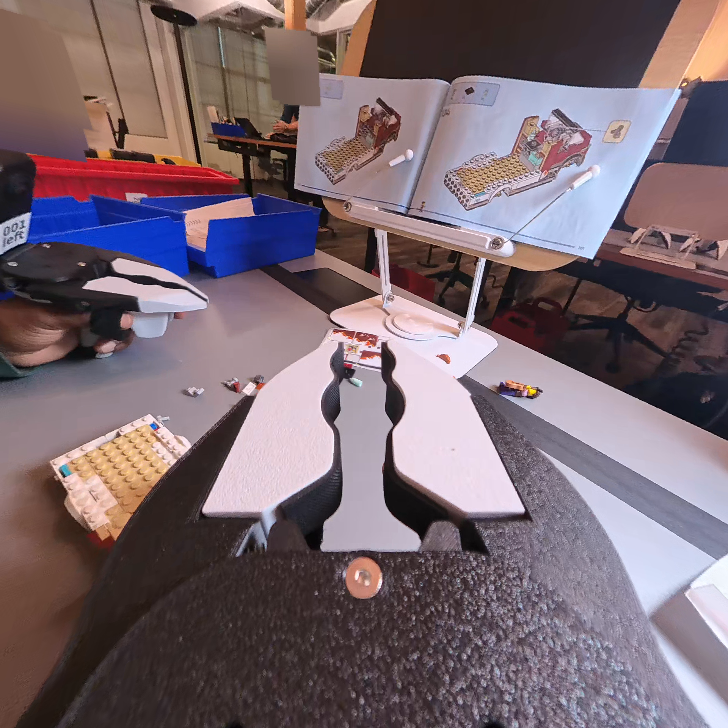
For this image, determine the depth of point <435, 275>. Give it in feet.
8.9
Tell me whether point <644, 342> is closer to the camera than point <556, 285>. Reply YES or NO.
YES
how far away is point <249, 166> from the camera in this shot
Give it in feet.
11.3
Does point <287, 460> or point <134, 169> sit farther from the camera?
point <134, 169>
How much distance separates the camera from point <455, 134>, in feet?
1.0
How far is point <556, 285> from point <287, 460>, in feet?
12.8
